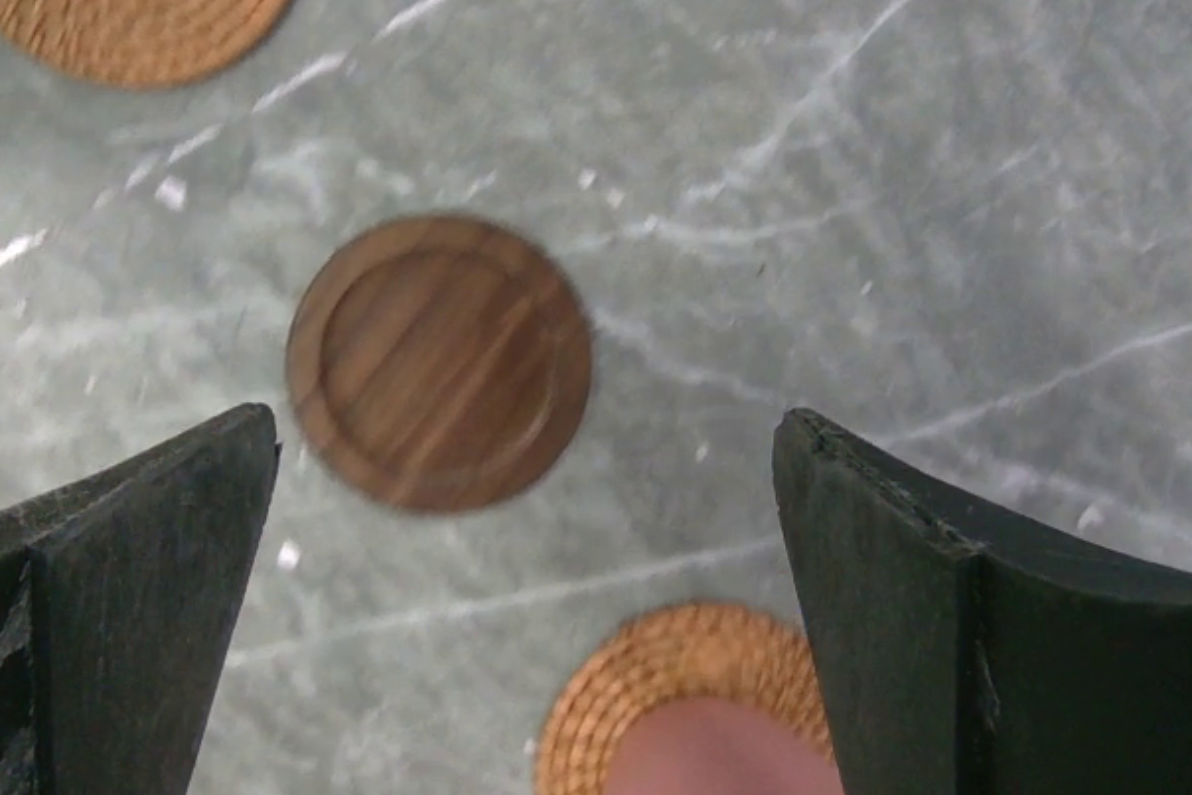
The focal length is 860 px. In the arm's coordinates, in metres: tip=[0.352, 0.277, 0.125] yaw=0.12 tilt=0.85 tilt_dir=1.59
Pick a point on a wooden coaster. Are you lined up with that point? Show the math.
Wooden coaster: at (439, 352)
Spot straight below the gripper: (495, 371)
Error right in the image: about -0.016 m
Error up in the image: about 0.006 m
Image right, in the arm's axes = (cos(yaw), sin(yaw)) = (cos(0.12), sin(0.12)) = (0.993, 0.120)
Image up, in the arm's axes = (-sin(yaw), cos(yaw)) = (-0.120, 0.993)
Move = error right * image right + error up * image up = -0.016 * (0.993, 0.120) + 0.006 * (-0.120, 0.993) = (-0.017, 0.004) m
Target = tip + move = (0.352, 0.277) + (-0.017, 0.004) = (0.335, 0.281) m
Distance to move = sqrt((-0.017)^2 + 0.004^2) = 0.017 m
Lined up (within 0.02 m)? 0.017 < 0.02, so yes
